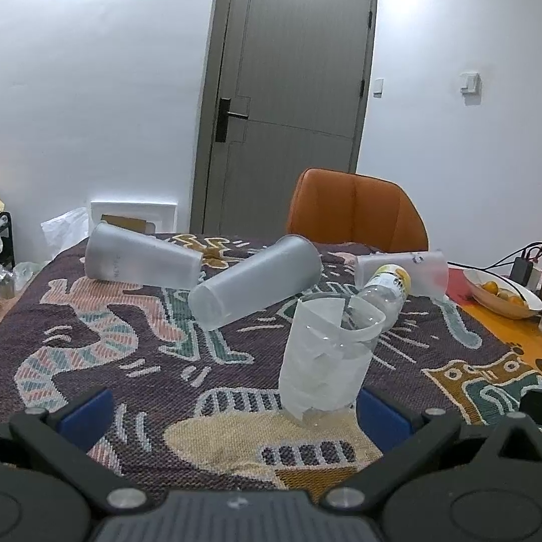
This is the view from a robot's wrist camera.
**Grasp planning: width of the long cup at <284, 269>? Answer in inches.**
around 2.6 in

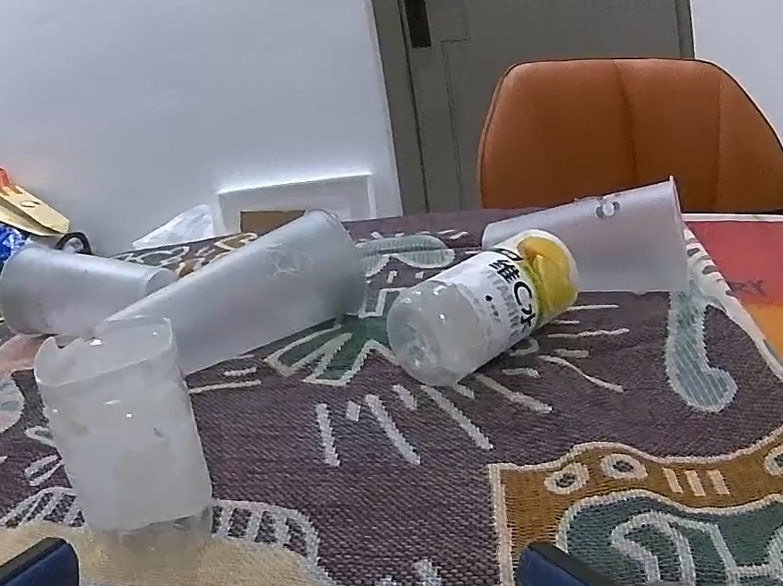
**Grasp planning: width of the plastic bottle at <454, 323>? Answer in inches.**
around 2.3 in

